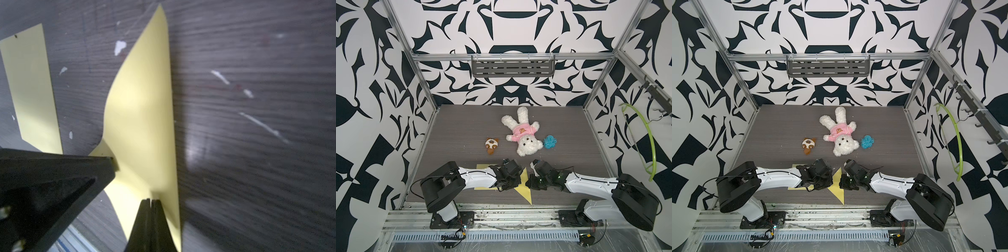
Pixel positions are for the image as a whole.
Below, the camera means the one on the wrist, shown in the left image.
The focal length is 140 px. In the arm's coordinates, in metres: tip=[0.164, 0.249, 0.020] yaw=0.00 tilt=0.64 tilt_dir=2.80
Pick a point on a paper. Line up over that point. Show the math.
Paper: pixel (144, 107)
Going straight down, the gripper lands at: (162, 197)
Gap right in the image ≈ -0.009 m
Gap up in the image ≈ 0.061 m
Image right, in the arm's axes = (cos(yaw), sin(yaw)) = (cos(0.00), sin(0.00)) = (1.000, 0.000)
Image up, in the arm's axes = (-sin(yaw), cos(yaw)) = (0.000, 1.000)
Move = gap right × image right + gap up × image up = -0.009 × (1.000, 0.000) + 0.061 × (0.000, 1.000) = (-0.009, 0.061) m
Goal = tip + move = (0.164, 0.249) + (-0.009, 0.061) = (0.155, 0.310) m
Distance to move = √((-0.009)² + 0.061²) = 0.062 m
Already lined up (within 0.02 m)? 0.062 ≥ 0.02, so no
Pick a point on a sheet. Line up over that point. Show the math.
Sheet: pixel (29, 85)
Going straight down, the gripper lands at: (162, 197)
Gap right in the image ≈ -0.200 m
Gap up in the image ≈ 0.072 m
Image right, in the arm's axes = (cos(yaw), sin(yaw)) = (cos(0.00), sin(0.00)) = (1.000, 0.000)
Image up, in the arm's axes = (-sin(yaw), cos(yaw)) = (0.000, 1.000)
Move = gap right × image right + gap up × image up = -0.200 × (1.000, 0.000) + 0.072 × (0.000, 1.000) = (-0.200, 0.072) m
Goal = tip + move = (0.164, 0.249) + (-0.200, 0.072) = (-0.036, 0.321) m
Distance to move = √((-0.200)² + 0.072²) = 0.213 m
Already lined up (within 0.02 m)? 0.213 ≥ 0.02, so no
